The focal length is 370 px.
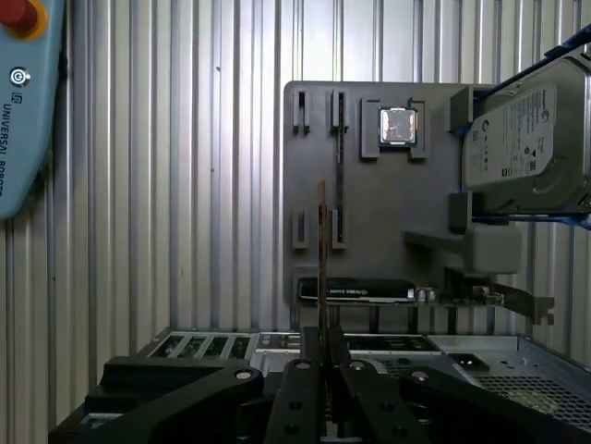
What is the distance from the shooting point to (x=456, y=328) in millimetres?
363

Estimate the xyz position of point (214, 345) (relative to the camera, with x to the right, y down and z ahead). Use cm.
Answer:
(-7.0, 10.3, 31.5)

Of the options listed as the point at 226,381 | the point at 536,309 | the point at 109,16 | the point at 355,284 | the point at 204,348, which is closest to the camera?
the point at 226,381

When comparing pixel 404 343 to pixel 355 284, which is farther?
pixel 404 343

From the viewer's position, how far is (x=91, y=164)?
1.148ft

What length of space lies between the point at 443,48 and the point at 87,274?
1.349ft

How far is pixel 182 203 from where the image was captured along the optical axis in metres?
0.352

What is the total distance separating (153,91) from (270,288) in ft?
0.723

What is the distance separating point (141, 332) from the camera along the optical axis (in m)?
0.354

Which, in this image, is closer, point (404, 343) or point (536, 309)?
point (536, 309)

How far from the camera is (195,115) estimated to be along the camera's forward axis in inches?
13.79

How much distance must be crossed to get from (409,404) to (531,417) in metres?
0.029

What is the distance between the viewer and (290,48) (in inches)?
13.80

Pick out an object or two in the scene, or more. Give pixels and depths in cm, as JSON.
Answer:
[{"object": "hard drive", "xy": [527, 139], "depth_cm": 25.6}]

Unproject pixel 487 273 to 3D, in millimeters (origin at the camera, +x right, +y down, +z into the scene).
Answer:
(115, 29, 218)

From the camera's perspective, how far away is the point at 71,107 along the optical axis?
348mm

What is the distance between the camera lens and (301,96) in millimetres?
332

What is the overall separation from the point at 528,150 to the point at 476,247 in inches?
3.69
